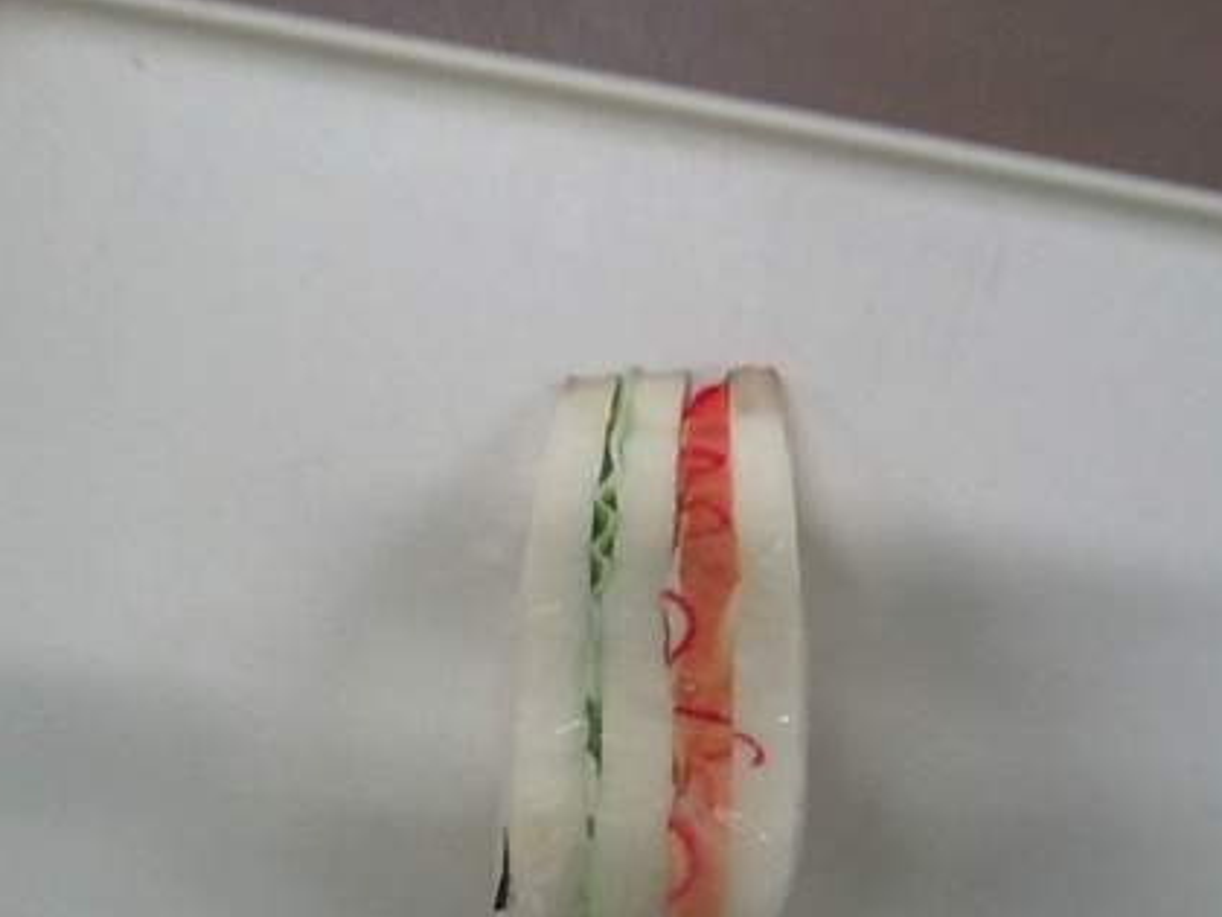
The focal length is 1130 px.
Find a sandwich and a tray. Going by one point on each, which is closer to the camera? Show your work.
Sandwich: pixel (650, 743), depth ≈ 18.4 cm
Tray: pixel (202, 481), depth ≈ 24.7 cm
Comparison: 18.4 < 24.7
Closer: sandwich
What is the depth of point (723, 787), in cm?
18.2
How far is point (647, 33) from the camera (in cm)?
22.7
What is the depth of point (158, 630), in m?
0.255
